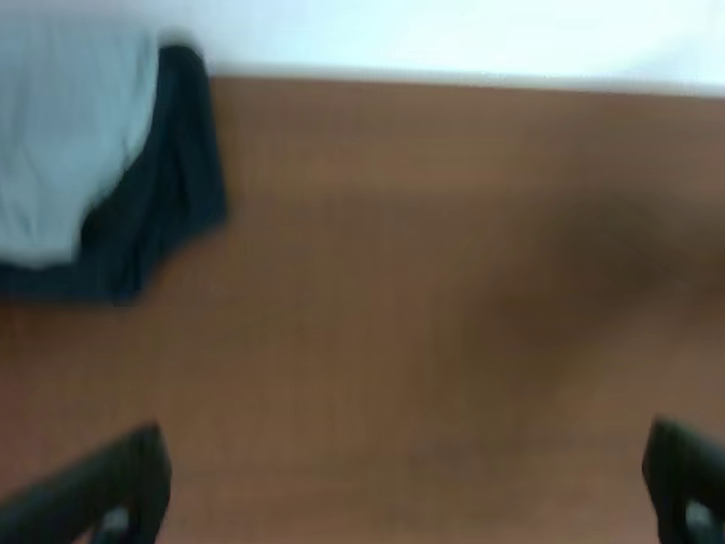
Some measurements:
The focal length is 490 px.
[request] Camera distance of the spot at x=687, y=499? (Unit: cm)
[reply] roughly 7.6 cm
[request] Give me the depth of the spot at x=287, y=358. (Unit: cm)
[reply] roughly 37.4 cm
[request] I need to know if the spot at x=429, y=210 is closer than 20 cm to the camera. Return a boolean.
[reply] false
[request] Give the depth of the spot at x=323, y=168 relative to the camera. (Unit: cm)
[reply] roughly 45.8 cm
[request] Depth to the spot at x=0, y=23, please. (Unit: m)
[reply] roughly 0.406 m
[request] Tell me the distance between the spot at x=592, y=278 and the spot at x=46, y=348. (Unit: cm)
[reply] roughly 43.1 cm
